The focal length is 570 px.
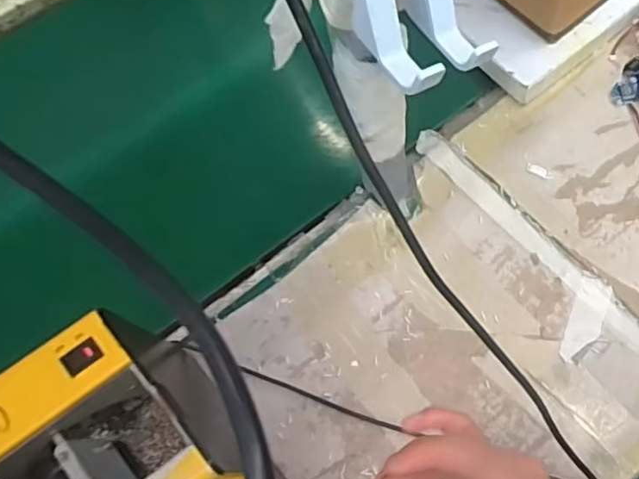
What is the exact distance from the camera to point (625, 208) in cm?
48.9

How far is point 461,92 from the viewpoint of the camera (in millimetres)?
593

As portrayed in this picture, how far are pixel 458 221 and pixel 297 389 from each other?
20.6 centimetres

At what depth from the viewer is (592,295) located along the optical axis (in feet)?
1.504

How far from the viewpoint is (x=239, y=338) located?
0.510 m

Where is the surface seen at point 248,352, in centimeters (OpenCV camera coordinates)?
(-5.5, 9.8, 50.4)

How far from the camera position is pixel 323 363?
0.487 m

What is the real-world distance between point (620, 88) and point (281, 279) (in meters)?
0.378

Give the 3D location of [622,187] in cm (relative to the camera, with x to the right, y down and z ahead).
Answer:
(28.3, -5.1, 49.7)

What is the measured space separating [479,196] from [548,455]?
241 millimetres

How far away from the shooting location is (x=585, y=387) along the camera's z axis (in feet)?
1.398

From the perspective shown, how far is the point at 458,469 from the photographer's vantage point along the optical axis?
8.53 inches

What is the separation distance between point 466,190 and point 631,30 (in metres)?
0.253

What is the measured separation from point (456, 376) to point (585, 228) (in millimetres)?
183

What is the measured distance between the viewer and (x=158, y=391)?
1.165 feet

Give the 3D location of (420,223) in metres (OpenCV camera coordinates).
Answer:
(0.095, -0.014, 0.522)

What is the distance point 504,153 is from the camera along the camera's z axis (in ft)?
1.766

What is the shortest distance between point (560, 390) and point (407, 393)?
5.01 inches
